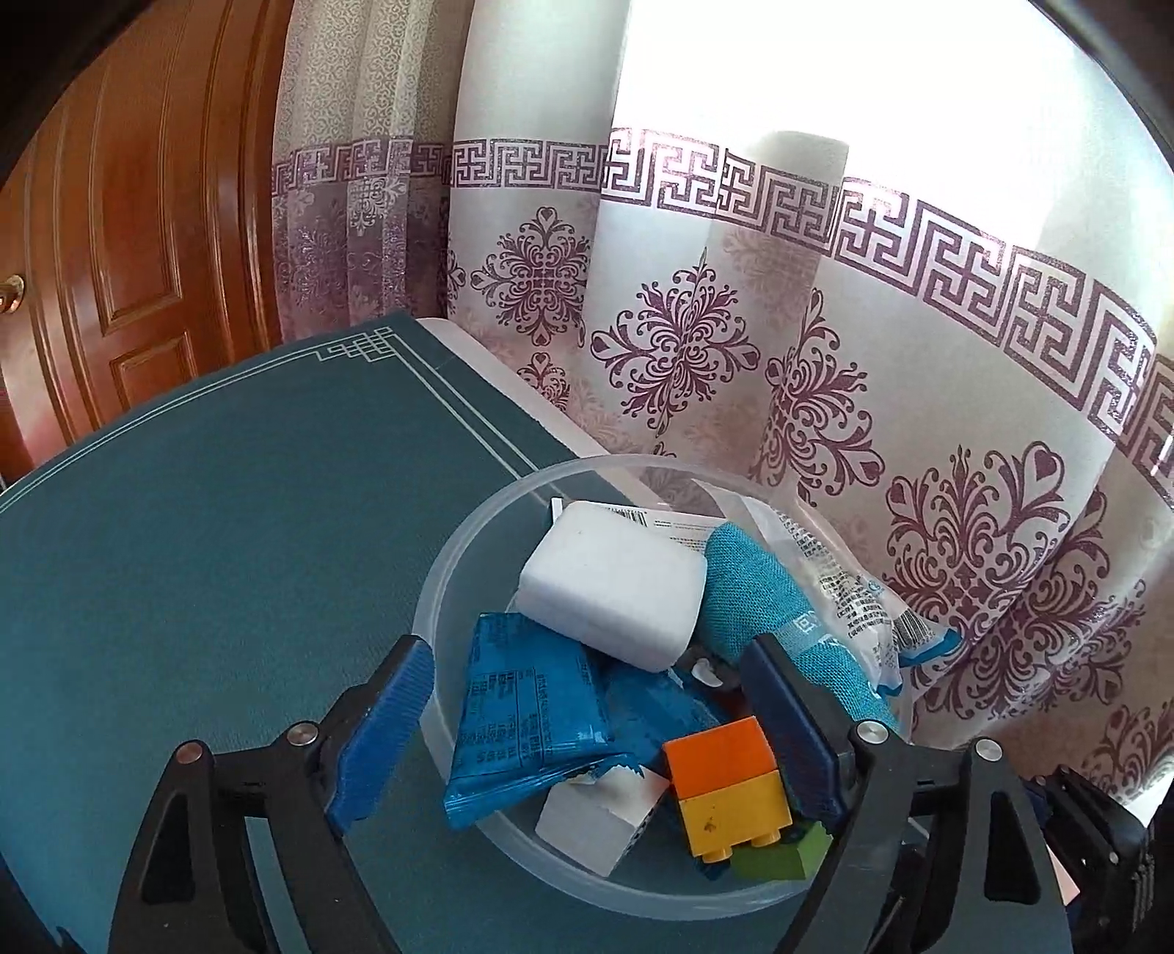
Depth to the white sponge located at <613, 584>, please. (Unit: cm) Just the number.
15.0
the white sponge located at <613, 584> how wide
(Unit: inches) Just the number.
2.4
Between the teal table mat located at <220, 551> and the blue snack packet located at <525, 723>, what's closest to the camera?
blue snack packet
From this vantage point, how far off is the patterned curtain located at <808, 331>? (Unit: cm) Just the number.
21.1
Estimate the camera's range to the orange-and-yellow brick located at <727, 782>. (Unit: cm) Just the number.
11.2
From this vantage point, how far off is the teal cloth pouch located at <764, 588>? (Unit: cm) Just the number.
15.0
